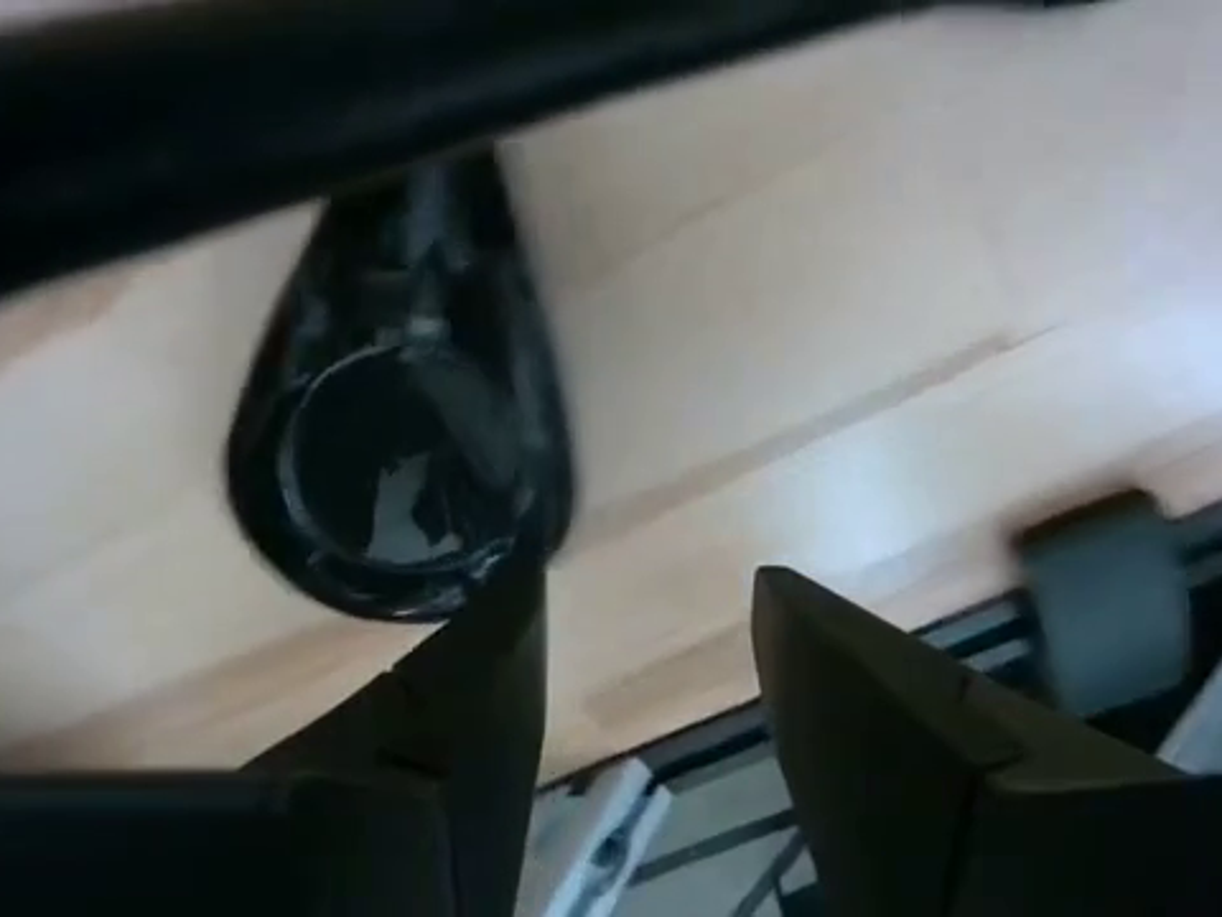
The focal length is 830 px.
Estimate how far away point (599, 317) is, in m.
0.118
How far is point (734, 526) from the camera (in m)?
0.144
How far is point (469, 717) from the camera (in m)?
0.066
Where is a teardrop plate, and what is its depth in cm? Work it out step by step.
Location: (398, 436)
Endpoints: (228, 447), (552, 359)
Span in the image = √((552 − 228)² + (447 − 359)²) = 336 px
Physical span ≈ 5.0 cm
Distance from the camera = focal length × physical span ÷ span in the image = 830 × 5.0 ÷ 336 = 12.4 cm
